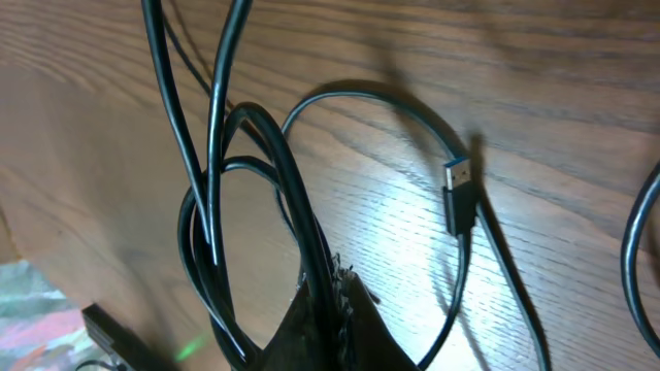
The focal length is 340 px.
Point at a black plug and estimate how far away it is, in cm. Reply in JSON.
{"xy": [459, 190], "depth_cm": 16.3}
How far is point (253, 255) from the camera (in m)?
0.28
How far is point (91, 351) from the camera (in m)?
1.01
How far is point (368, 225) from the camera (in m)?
0.21
